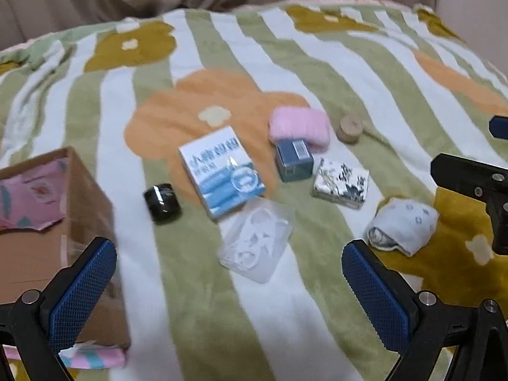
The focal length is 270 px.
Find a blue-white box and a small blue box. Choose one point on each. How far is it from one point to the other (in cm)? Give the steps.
Blue-white box: pixel (221, 170), depth ≈ 28.8 cm
Small blue box: pixel (294, 158), depth ≈ 29.9 cm
Difference across the image ≈ 8.3 cm
Depth difference = 29.9 − 28.8 = 1.1 cm
Straight-line distance = √(difference across the image² + depth difference²) = √(8.3² + 1.1²) = 8.4 cm
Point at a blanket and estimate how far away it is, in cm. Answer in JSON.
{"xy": [238, 369], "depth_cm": 17.2}
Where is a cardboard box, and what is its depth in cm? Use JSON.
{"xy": [27, 252], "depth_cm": 24.9}
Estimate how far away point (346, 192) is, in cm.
27.4
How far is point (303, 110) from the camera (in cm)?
33.8
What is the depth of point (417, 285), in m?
0.18
